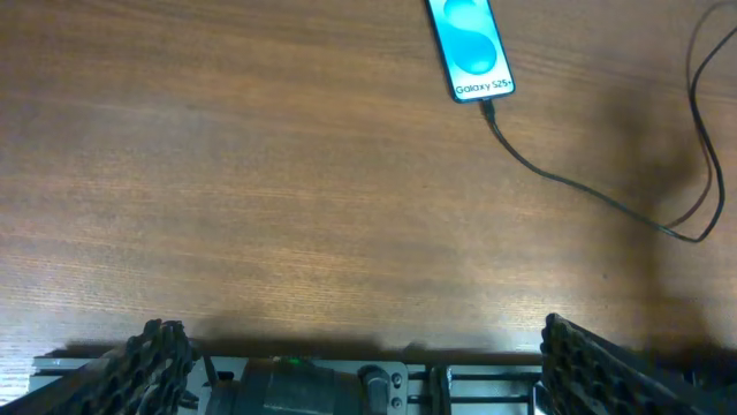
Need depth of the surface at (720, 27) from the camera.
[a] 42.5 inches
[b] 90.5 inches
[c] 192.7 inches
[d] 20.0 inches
[d] 20.0 inches
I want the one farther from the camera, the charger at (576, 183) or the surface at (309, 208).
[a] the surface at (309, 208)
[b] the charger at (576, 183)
[b] the charger at (576, 183)
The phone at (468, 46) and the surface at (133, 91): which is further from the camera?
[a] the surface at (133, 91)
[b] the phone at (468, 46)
[b] the phone at (468, 46)
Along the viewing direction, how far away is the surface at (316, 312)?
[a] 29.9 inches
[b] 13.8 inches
[b] 13.8 inches
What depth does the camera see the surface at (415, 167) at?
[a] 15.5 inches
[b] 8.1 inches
[a] 15.5 inches
